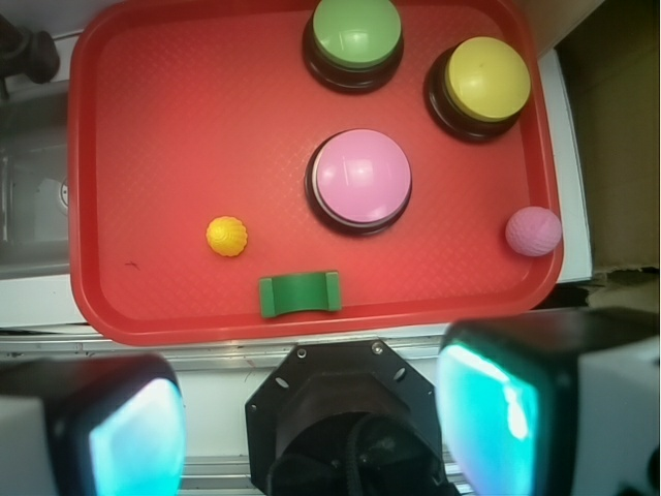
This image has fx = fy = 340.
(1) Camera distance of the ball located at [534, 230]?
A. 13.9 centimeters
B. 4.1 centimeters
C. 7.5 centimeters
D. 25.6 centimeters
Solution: D.
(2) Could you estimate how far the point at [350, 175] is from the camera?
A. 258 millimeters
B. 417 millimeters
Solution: A.
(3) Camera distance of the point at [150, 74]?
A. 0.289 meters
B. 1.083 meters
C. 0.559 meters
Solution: A.
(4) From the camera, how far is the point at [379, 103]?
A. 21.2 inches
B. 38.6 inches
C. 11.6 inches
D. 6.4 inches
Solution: C.
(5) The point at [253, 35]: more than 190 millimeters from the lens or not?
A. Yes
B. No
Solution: A.
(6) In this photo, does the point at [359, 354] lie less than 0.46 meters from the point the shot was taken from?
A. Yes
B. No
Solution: A.
